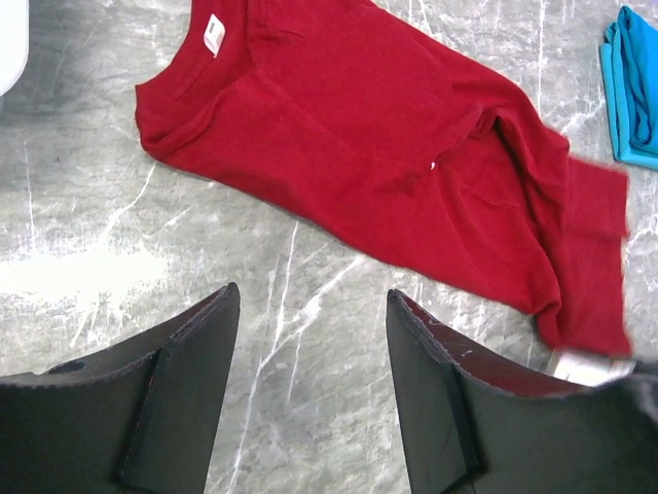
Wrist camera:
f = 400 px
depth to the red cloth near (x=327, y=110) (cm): 36.5
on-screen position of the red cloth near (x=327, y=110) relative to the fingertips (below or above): above
